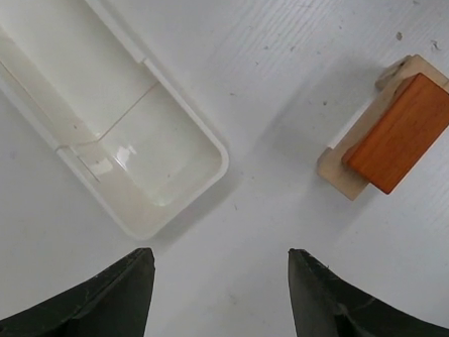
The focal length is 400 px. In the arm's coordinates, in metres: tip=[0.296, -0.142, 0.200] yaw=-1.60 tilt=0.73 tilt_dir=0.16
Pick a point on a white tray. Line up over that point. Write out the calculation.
White tray: pixel (99, 100)
Going straight down, the gripper lands at: (264, 195)
Gap right in the picture ≈ -0.139 m
Gap up in the picture ≈ 0.080 m
Picture right, in the arm's axes = (cos(yaw), sin(yaw)) = (cos(-1.60), sin(-1.60)) = (-0.029, -1.000)
Picture up, in the arm's axes = (-sin(yaw), cos(yaw)) = (1.000, -0.029)
Move = gap right × picture right + gap up × picture up = -0.139 × (-0.029, -1.000) + 0.080 × (1.000, -0.029) = (0.084, 0.137) m
New position = tip + move = (0.296, -0.142) + (0.084, 0.137) = (0.380, -0.005) m
Distance to move = √(0.084² + 0.137²) = 0.161 m
Already lined up (within 0.02 m)? 0.161 ≥ 0.02, so no
